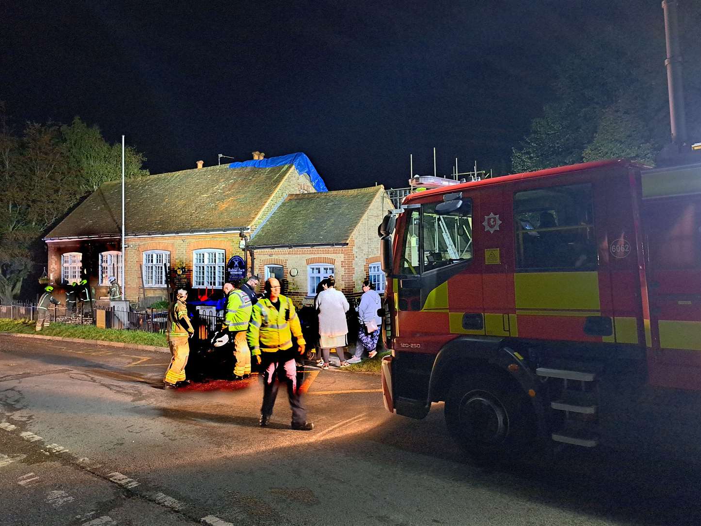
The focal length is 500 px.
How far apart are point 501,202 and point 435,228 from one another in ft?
2.68

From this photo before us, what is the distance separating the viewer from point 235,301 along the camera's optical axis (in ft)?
26.4

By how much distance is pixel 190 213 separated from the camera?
22096 mm

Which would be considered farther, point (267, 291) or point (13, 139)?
point (13, 139)

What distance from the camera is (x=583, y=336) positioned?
4.55 metres

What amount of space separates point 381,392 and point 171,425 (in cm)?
336

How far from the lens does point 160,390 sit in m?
8.76

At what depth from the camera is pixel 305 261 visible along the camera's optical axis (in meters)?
18.2

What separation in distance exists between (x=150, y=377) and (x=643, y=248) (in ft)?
29.3

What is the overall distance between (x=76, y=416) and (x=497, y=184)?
6519 millimetres

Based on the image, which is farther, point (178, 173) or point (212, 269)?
point (178, 173)

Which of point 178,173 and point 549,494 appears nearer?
point 549,494

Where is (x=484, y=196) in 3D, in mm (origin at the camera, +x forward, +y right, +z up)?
(5238, 1400, 697)

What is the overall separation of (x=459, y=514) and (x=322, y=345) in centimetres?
677

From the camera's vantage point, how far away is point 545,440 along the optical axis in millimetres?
4818

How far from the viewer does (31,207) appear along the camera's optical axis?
87.1ft

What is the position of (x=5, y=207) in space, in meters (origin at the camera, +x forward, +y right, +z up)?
(25.43, -17.76, 2.84)

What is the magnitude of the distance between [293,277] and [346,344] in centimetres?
735

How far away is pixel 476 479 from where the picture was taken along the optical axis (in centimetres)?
468

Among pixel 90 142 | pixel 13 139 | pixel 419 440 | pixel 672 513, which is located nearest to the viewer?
pixel 672 513

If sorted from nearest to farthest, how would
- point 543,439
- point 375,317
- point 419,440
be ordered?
point 543,439 < point 419,440 < point 375,317

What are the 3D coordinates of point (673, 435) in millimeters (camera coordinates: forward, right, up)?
(4072, 2620, -1400)

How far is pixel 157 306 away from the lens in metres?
19.7
